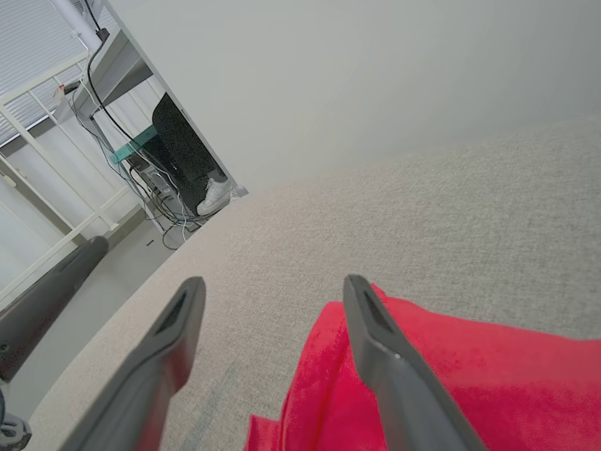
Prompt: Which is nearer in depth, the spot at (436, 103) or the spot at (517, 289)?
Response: the spot at (517, 289)

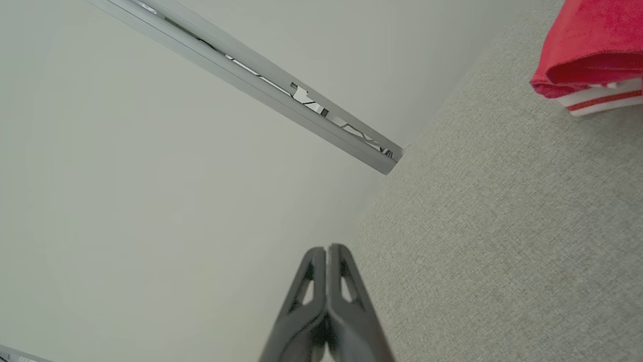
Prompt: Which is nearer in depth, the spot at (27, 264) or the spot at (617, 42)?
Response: the spot at (617, 42)

